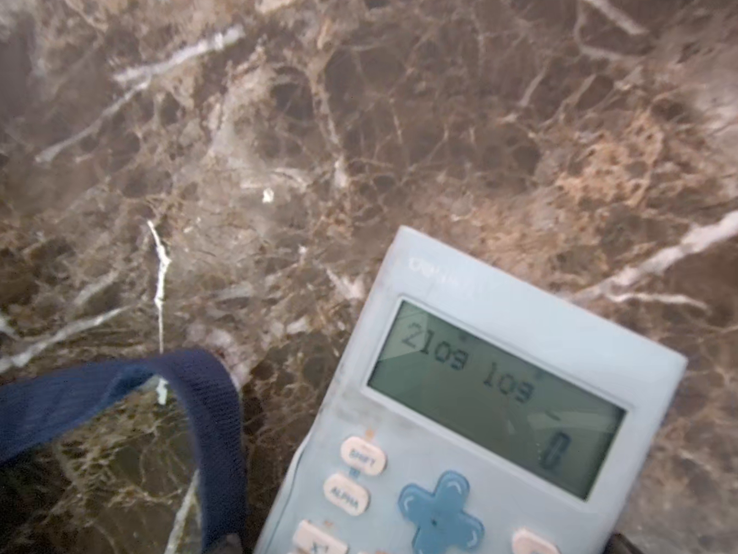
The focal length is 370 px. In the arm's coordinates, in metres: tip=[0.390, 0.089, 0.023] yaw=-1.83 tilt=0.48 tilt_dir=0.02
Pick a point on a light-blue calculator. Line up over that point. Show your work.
Light-blue calculator: pixel (467, 463)
Going straight down, the gripper lands at: (413, 526)
Offset right in the picture ≈ 0.013 m
Offset up in the picture ≈ 0.017 m
Picture right, in the arm's axes = (cos(yaw), sin(yaw)) = (cos(-1.83), sin(-1.83)) = (-0.256, -0.967)
Picture up, in the arm's axes = (-sin(yaw), cos(yaw)) = (0.967, -0.256)
Move = offset right × picture right + offset up × picture up = 0.013 × (-0.256, -0.967) + 0.017 × (0.967, -0.256) = (0.013, -0.017) m
New position = tip + move = (0.390, 0.089) + (0.013, -0.017) = (0.403, 0.072) m
Length of the move = √(0.013² + (-0.017)²) = 0.021 m
Already lined up (within 0.02 m)? 0.021 ≥ 0.02, so no
